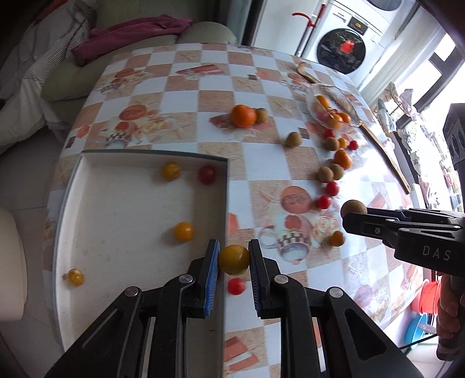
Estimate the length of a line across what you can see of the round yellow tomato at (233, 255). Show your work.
Physical size ≈ 2.0 cm
Endpoints: (233, 244), (233, 275)
Size in the image = 275 - 244 = 31 px
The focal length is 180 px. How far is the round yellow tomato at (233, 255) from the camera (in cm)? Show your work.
Distance = focal length * physical size / size in the image = 180 * 2.0 / 31 = 11.6 cm
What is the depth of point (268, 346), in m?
0.163
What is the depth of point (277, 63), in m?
0.373
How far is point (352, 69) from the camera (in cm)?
100.6
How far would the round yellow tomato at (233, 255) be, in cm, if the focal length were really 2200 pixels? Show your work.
Distance = focal length * physical size / size in the image = 2200 * 2.0 / 31 = 141.9 cm
